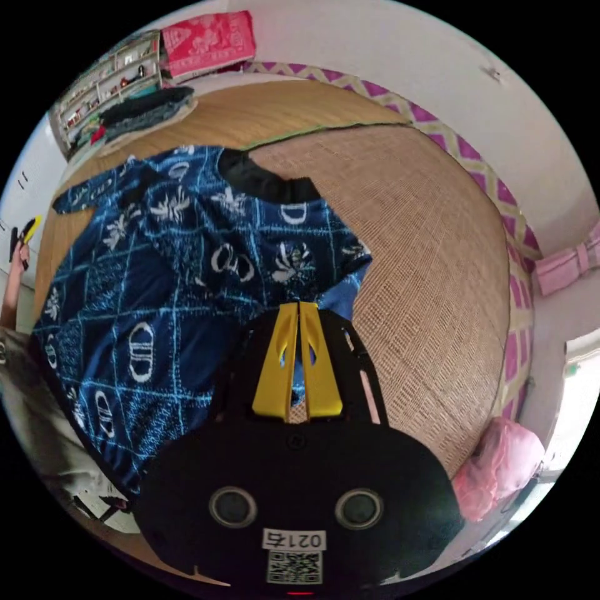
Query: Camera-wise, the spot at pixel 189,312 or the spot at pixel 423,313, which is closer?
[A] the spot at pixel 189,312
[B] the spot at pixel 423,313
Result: [A] the spot at pixel 189,312
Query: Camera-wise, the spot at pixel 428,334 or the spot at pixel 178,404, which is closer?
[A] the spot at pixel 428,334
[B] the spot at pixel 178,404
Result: [B] the spot at pixel 178,404
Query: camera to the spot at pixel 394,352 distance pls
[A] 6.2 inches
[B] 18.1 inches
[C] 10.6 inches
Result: [C] 10.6 inches
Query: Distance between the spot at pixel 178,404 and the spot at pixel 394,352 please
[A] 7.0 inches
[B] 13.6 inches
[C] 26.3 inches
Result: [B] 13.6 inches
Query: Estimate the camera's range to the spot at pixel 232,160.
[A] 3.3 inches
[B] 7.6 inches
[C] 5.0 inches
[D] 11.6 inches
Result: [D] 11.6 inches
